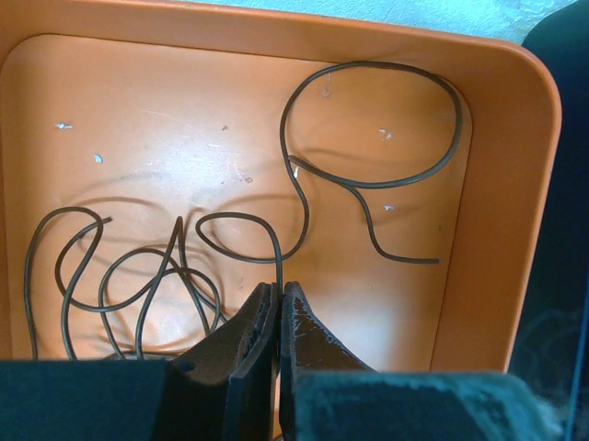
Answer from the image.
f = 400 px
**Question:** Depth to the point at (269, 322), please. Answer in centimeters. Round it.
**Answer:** 10 cm

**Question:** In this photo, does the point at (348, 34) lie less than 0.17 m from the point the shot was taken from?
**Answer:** Yes

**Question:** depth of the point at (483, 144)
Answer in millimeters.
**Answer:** 141 mm

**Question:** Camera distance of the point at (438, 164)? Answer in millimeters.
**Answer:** 154 mm

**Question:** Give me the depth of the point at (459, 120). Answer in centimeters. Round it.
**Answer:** 15 cm

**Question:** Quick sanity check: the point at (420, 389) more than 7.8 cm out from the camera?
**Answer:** No

